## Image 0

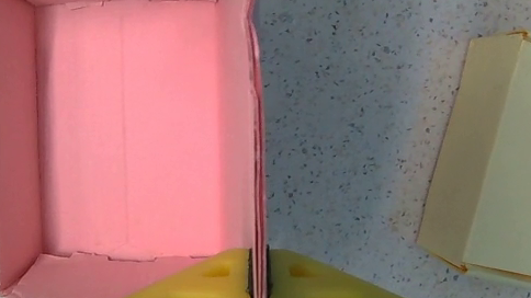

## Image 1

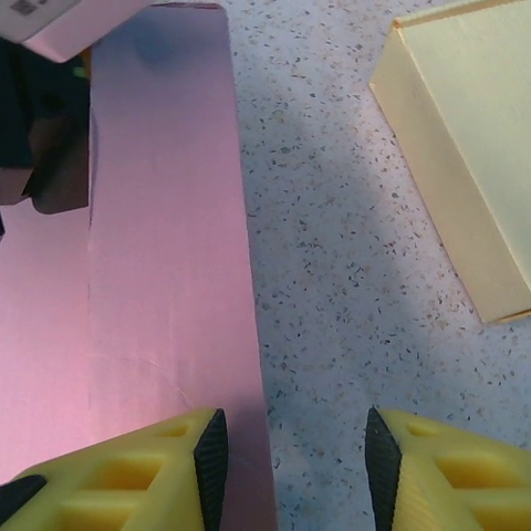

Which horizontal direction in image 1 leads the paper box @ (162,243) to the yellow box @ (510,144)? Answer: right
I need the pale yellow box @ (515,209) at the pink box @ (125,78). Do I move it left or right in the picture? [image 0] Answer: left
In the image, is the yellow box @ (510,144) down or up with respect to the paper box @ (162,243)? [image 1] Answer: up
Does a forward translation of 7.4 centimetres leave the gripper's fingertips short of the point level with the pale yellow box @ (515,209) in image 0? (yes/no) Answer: Yes
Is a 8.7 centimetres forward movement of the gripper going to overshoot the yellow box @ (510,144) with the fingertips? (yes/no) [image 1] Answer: No
